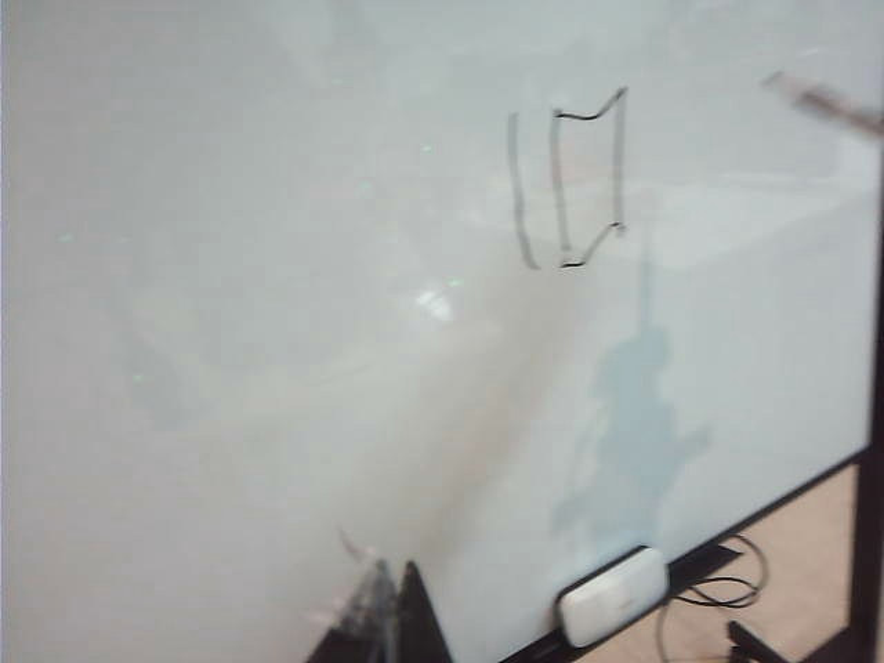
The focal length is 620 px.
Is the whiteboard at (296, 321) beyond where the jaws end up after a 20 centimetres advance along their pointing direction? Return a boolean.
true
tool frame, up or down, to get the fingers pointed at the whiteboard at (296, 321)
down
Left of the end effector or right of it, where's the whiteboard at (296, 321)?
left
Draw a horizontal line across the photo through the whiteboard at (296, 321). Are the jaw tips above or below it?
below
